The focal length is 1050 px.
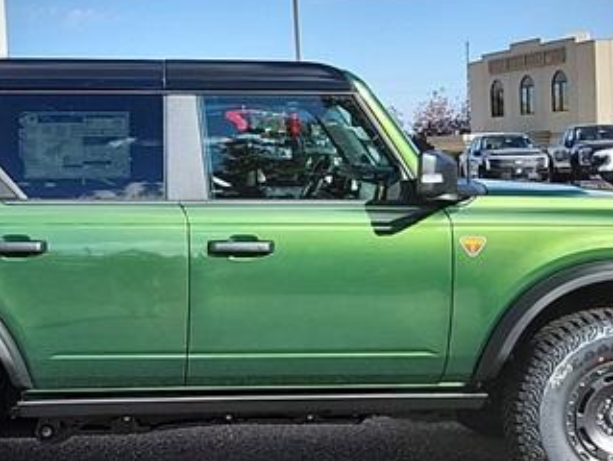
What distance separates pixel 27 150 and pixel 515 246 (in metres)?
2.14

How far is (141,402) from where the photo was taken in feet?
14.7

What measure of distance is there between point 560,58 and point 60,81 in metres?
48.5

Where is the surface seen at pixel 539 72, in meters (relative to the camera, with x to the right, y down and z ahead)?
(11.27, -7.73, 52.70)

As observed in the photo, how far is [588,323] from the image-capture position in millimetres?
4686

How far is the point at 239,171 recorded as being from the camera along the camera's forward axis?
4.61 metres

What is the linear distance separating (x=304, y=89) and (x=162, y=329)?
1.23 m

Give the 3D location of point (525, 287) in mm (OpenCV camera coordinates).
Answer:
(937, 244, 4642)

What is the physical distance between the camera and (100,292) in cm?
438

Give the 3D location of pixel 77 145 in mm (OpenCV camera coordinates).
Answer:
(-993, -372, 4516)

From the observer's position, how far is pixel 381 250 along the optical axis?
4547 mm

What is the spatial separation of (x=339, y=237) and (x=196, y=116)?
32.0 inches

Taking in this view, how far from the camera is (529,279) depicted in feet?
15.2

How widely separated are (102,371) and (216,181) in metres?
0.96

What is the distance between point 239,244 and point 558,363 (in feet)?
4.77

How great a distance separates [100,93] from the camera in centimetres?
452

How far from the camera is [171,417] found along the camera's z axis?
4.56 metres

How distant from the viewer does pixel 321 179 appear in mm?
4666
